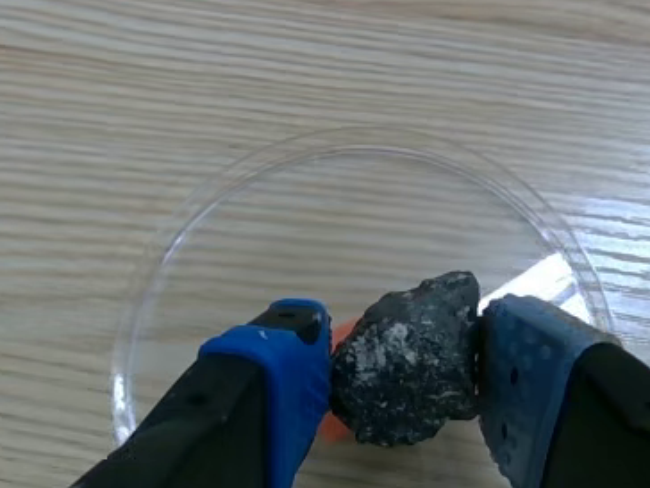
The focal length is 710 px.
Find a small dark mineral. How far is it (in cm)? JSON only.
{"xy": [404, 361], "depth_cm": 13.3}
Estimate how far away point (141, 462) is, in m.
0.088
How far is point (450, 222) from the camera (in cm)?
14.6
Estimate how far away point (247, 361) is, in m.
0.112
